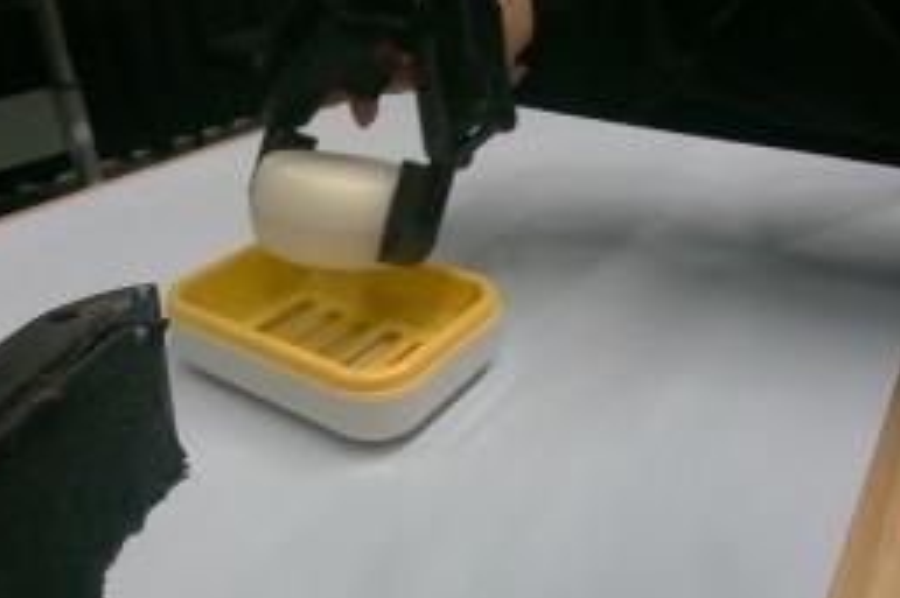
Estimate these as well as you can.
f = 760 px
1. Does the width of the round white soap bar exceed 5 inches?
no
